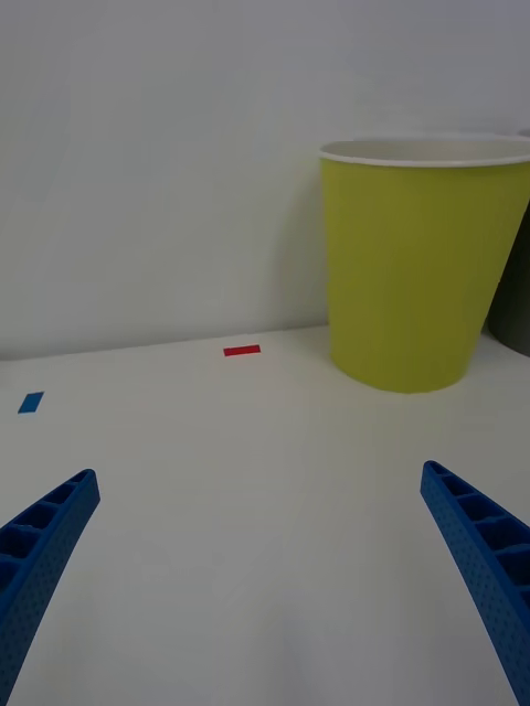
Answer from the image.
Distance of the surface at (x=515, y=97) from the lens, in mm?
489 mm.
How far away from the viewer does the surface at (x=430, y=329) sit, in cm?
41.7 cm.
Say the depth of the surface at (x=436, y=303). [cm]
40.1 cm.
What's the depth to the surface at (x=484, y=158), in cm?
45.2 cm.
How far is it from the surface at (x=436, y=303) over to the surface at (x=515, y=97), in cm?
29.0 cm.
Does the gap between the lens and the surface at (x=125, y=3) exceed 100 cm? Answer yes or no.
No.
